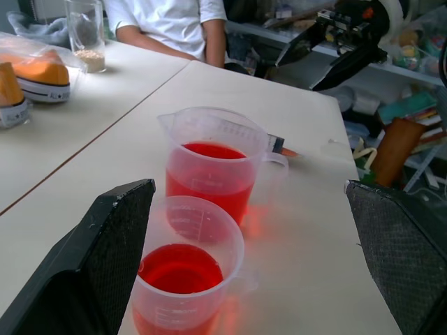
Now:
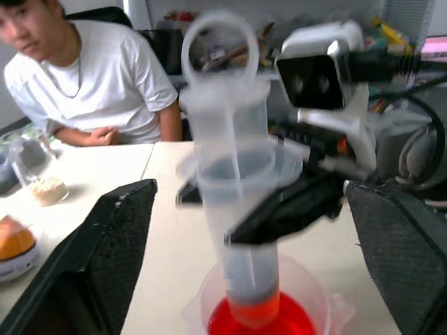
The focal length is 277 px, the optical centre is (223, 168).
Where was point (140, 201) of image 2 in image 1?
on the gripper
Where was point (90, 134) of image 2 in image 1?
[139, 42]
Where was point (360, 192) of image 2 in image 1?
on the gripper
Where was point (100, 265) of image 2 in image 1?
on the gripper
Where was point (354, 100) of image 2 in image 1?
out of view
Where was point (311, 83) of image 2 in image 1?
out of view
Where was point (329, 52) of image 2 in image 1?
out of view
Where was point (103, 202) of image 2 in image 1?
on the gripper
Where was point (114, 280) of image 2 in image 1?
on the gripper
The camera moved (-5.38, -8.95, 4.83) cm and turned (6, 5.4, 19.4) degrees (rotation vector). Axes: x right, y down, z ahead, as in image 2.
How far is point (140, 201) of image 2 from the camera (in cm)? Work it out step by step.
In image 1: it moves with the camera, so can't triangulate
Estimated depth ≈ 8.6 cm
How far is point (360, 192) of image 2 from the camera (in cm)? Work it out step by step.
In image 1: it moves with the camera, so can't triangulate
Estimated depth ≈ 8.8 cm
